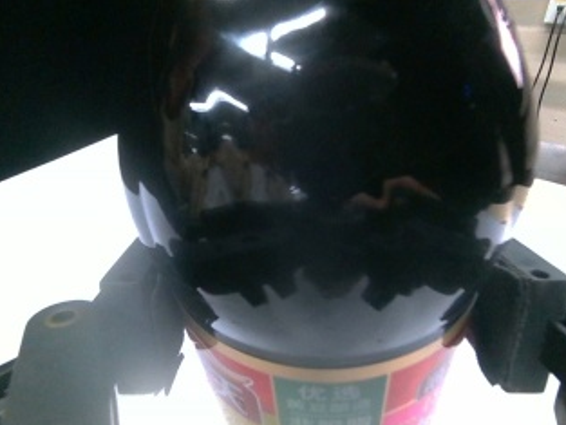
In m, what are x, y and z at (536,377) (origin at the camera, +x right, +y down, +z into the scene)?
(0.048, 0.031, 0.074)

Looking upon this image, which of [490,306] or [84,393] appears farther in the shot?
[490,306]

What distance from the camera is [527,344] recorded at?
72 mm

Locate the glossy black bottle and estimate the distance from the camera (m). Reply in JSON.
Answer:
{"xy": [330, 132], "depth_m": 0.044}

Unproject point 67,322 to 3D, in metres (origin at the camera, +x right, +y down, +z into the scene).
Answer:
(-0.035, 0.018, 0.063)

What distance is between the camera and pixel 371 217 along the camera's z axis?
0.047 meters

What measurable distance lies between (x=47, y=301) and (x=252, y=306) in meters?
0.251

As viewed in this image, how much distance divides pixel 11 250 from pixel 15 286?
0.158ft

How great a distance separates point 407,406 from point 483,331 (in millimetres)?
23

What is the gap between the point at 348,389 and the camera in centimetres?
6.7

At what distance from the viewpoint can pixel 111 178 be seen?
1.256 ft

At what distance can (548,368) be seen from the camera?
0.070m

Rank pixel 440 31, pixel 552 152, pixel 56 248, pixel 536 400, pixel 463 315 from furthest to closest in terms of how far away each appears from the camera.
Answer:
pixel 552 152, pixel 56 248, pixel 536 400, pixel 463 315, pixel 440 31

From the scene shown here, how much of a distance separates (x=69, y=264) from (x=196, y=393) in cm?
15.0

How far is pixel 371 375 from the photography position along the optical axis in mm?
65

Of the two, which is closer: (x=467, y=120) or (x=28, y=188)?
(x=467, y=120)

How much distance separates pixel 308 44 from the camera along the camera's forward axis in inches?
1.67

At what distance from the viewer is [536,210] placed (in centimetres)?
32.2
